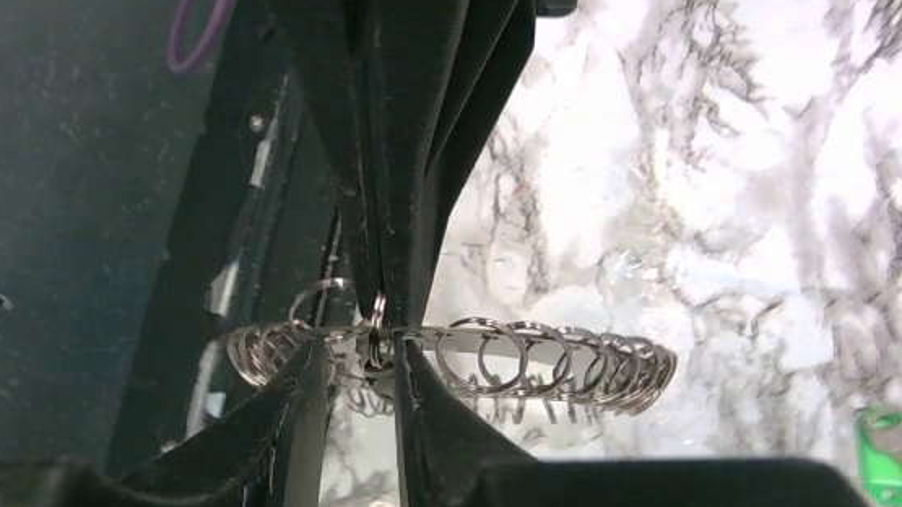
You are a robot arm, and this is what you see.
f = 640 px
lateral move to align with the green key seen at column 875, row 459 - Right: 25.8 cm
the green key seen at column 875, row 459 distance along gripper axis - 5.2 cm
